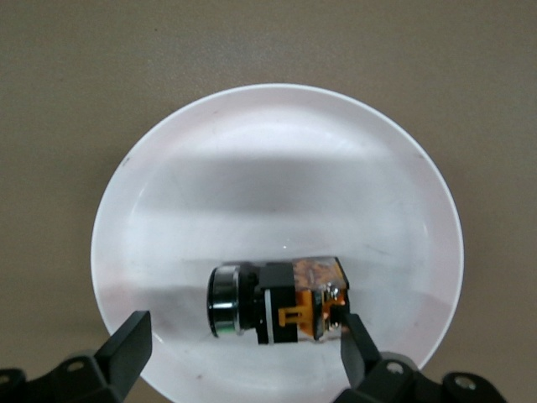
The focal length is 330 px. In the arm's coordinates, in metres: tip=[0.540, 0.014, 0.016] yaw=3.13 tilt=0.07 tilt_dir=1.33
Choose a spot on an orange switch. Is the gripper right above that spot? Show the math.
Orange switch: at (277, 300)
Where the gripper would land: (249, 321)
Offset right in the image ≈ 0.015 m
Offset up in the image ≈ 0.016 m
Image right, in the arm's axes = (cos(yaw), sin(yaw)) = (cos(3.13), sin(3.13)) = (-1.000, 0.012)
Image up, in the arm's axes = (-sin(yaw), cos(yaw)) = (-0.012, -1.000)
Move = offset right × image right + offset up × image up = 0.015 × (-1.000, 0.012) + 0.016 × (-0.012, -1.000) = (-0.015, -0.016) m
Goal = tip + move = (0.540, 0.014) + (-0.015, -0.016) = (0.525, -0.002) m
Distance to move = √((-0.015)² + (-0.016)²) = 0.022 m
Lined up (within 0.02 m)? 0.022 ≥ 0.02, so no
